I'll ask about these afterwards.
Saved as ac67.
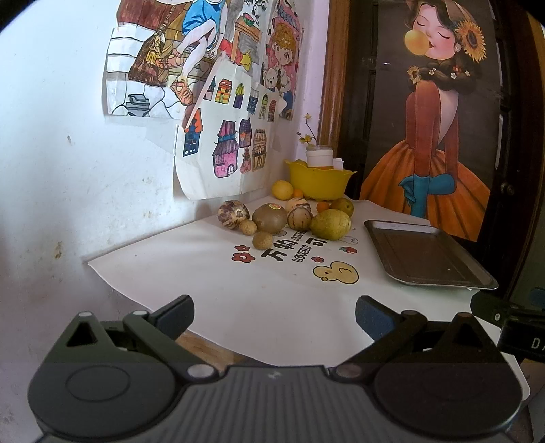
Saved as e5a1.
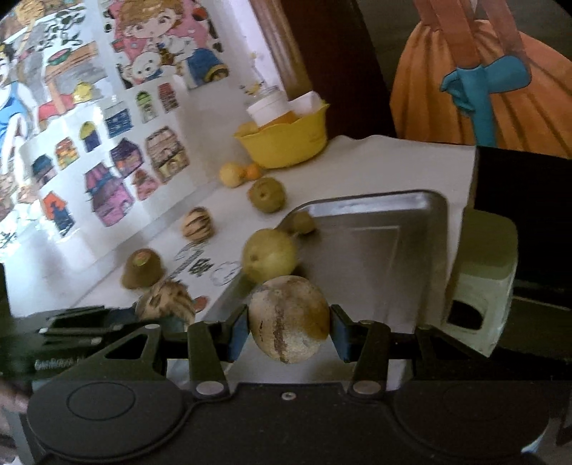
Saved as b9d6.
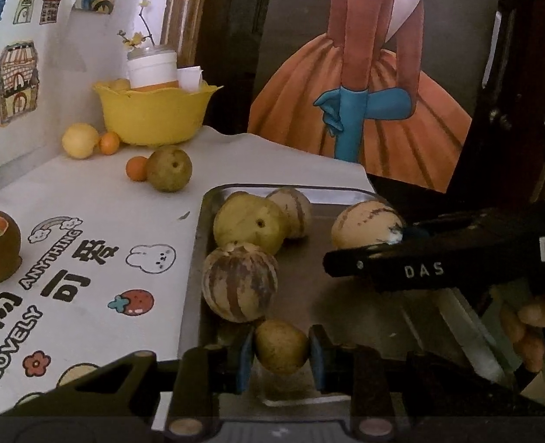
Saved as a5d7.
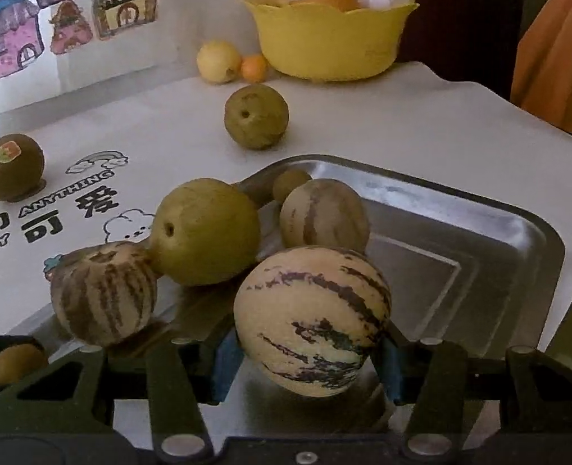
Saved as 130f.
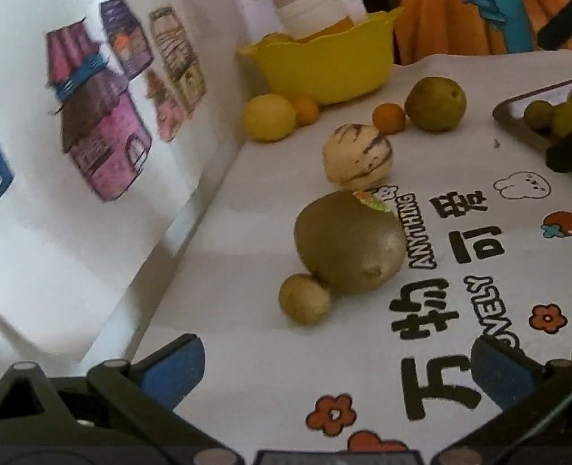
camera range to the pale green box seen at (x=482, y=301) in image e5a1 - 51.9 centimetres.
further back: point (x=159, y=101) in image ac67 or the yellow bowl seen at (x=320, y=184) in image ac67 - The yellow bowl seen at (x=320, y=184) in image ac67.
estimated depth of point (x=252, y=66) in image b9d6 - 75.7 centimetres.
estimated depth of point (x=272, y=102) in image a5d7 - 31.9 centimetres.
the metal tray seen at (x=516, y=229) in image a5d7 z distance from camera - 21.8 centimetres.
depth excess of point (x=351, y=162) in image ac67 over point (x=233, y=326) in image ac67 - 80.5 centimetres.
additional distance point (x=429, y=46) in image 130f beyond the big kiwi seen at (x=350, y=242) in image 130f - 58.8 centimetres.
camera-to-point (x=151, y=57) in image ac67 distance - 24.1 centimetres.
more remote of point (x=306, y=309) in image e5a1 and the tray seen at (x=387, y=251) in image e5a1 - The tray seen at (x=387, y=251) in image e5a1.
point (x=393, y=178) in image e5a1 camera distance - 36.8 centimetres.
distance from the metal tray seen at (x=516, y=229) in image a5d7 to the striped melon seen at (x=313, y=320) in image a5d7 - 16.7 centimetres.
